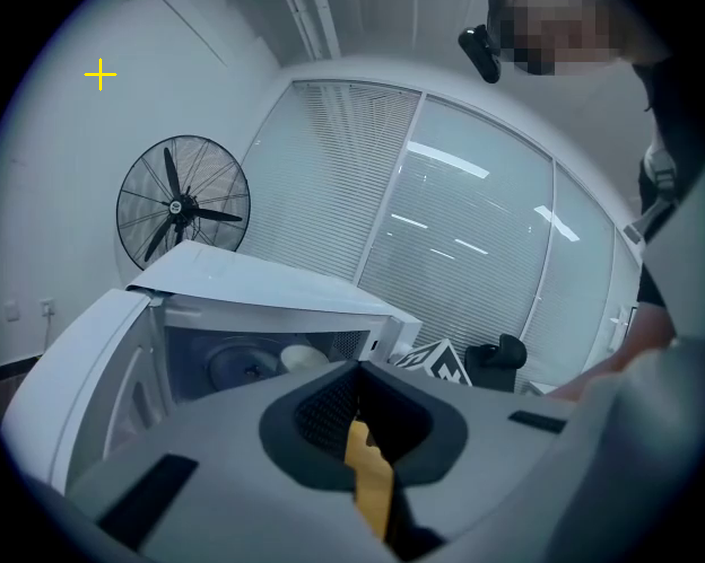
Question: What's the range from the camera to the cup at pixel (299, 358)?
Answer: 27.1 centimeters.

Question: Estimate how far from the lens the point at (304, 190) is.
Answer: 93.9 centimeters.

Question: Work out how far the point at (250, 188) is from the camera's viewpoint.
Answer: 100.4 centimeters.

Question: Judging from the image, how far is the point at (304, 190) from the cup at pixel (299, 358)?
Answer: 97.7 centimeters.

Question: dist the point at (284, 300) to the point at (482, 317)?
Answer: 103.1 centimeters.

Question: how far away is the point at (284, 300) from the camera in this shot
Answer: 18.0 centimeters.

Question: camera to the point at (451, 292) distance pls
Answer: 82.8 centimeters.

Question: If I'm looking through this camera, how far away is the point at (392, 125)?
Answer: 83.1 centimeters.

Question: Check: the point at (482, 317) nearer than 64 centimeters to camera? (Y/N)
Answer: N.

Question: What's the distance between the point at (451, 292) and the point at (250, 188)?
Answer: 143.7 centimeters.

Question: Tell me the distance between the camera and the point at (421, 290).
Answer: 85.2 centimeters.

